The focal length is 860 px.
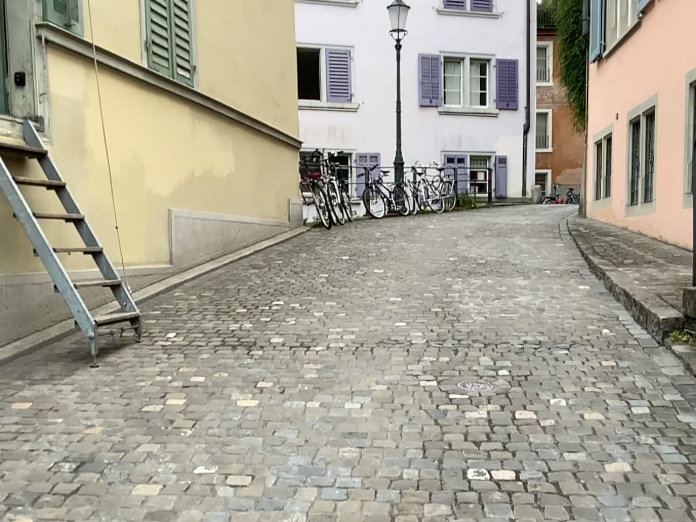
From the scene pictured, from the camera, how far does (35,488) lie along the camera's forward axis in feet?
10.5

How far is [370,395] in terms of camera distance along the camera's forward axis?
4.27 m

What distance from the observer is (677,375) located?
4577 mm

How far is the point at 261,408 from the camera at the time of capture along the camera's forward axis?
161 inches

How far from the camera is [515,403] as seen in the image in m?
4.10

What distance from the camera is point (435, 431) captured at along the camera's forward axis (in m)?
3.74

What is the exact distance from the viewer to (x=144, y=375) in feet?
15.3
